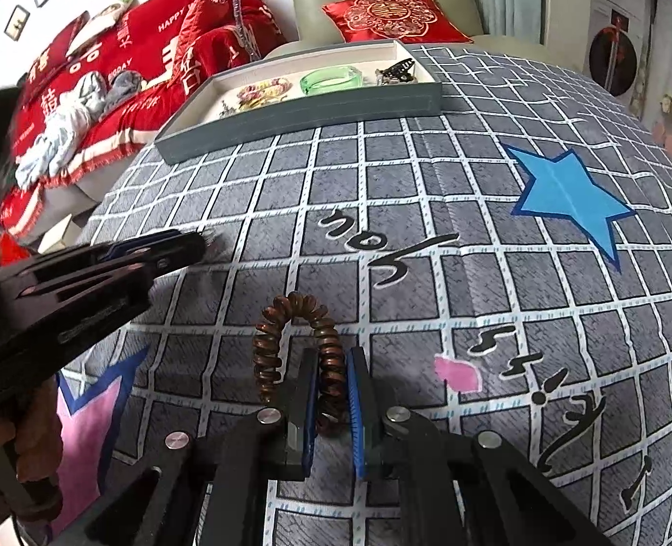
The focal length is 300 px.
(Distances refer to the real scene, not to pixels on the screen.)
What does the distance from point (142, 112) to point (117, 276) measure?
3.824 ft

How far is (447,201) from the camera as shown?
183 millimetres

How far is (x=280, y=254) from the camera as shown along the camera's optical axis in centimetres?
17.8

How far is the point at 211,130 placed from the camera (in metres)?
0.251

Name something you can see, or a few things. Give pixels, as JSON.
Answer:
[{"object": "brown spiral hair tie", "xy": [295, 342]}]

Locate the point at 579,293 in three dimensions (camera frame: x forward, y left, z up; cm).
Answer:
(13.0, -13.9, -1.0)

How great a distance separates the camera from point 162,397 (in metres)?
0.135

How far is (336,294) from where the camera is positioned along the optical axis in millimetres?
156

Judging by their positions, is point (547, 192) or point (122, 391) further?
point (547, 192)

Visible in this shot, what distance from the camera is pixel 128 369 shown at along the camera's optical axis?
0.148 meters

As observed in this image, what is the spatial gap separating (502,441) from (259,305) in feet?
0.438

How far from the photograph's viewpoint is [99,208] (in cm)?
26.3

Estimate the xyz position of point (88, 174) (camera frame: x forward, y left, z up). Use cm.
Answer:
(96.1, 111.2, 45.9)

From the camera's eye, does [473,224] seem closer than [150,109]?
Yes

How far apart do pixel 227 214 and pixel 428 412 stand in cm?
18.5

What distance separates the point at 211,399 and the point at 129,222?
21.2cm

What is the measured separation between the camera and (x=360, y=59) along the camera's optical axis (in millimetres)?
364

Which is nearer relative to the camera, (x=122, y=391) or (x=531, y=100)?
(x=122, y=391)
